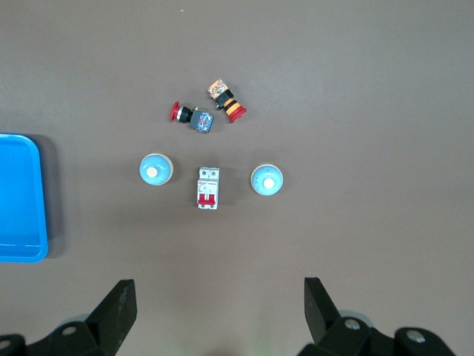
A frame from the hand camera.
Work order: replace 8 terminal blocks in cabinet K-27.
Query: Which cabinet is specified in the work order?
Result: Cabinet K-27
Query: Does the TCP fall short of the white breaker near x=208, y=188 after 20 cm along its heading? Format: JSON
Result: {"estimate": true}
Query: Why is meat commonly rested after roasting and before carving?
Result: Resting helps the meat retain its juices when it is carved.
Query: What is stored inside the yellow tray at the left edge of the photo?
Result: The tray is blue, not yellow.
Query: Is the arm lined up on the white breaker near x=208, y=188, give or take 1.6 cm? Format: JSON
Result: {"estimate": false}
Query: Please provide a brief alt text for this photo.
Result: Small objects on a grey surface
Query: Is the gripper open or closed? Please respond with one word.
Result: Open
